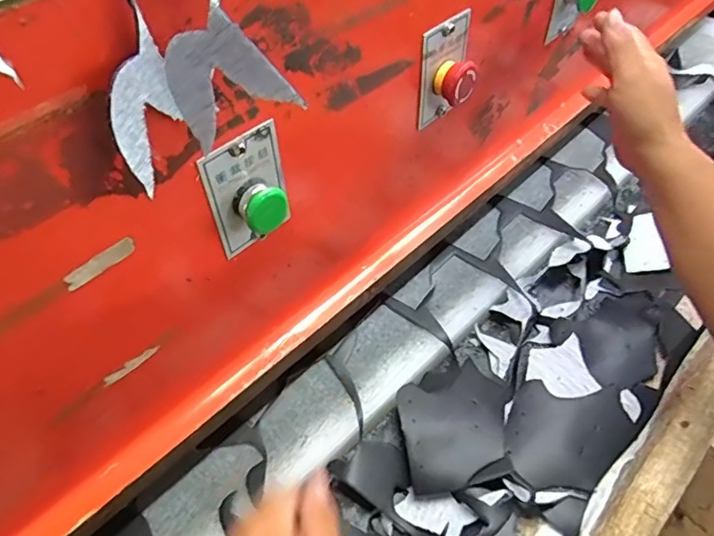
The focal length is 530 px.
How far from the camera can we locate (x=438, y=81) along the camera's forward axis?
0.458m

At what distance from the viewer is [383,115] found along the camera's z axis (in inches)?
25.43

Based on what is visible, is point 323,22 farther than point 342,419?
No

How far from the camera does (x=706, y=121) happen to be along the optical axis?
820 millimetres

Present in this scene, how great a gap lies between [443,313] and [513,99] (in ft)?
0.869

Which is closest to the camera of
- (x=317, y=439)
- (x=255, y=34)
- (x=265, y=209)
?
(x=255, y=34)

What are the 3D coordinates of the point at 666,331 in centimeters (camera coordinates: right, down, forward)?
(32.5, 6.7, 56.0)

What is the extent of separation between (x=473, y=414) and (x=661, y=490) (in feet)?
0.525

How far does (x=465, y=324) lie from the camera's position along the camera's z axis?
1.865ft

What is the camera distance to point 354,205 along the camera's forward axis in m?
0.718

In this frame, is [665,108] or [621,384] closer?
[665,108]

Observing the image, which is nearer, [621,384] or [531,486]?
[531,486]

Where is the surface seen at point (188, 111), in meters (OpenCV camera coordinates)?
(-0.091, -0.084, 0.286)

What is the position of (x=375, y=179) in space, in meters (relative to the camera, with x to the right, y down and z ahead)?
(0.025, -0.117, 0.705)

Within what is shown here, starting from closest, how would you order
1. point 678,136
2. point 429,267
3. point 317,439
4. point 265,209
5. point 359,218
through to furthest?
1. point 265,209
2. point 678,136
3. point 317,439
4. point 429,267
5. point 359,218

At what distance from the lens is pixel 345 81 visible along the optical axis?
38.3cm

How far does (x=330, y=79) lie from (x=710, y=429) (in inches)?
16.99

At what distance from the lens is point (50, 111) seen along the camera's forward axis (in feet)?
0.811

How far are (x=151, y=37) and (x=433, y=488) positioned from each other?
0.413 m

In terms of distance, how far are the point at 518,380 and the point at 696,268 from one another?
0.664 ft

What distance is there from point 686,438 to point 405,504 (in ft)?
0.813

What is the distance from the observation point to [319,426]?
49.7 centimetres

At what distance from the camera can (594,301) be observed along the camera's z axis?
2.012 ft
